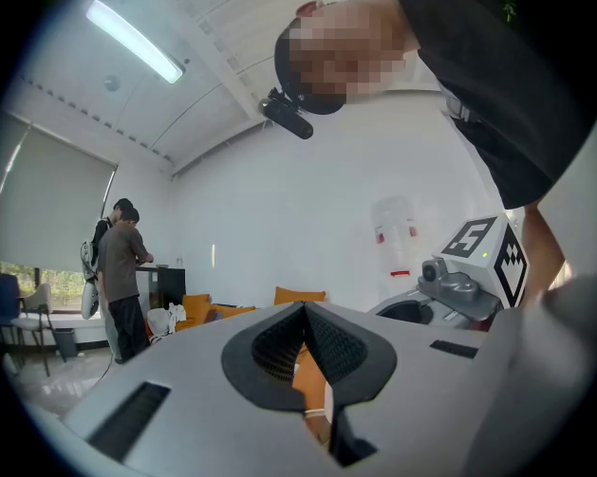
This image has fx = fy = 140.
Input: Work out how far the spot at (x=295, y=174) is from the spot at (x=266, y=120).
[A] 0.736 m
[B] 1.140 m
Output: [B] 1.140 m
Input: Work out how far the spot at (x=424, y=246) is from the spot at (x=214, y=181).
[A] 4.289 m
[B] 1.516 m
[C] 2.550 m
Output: [C] 2.550 m
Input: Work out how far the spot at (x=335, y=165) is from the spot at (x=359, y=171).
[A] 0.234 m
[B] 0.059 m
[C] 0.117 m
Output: [A] 0.234 m
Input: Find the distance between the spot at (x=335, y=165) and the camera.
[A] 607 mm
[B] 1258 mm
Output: [B] 1258 mm
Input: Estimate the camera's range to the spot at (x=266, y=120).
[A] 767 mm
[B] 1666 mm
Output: [B] 1666 mm
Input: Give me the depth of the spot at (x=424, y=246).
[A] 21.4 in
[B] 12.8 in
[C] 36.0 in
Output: [C] 36.0 in
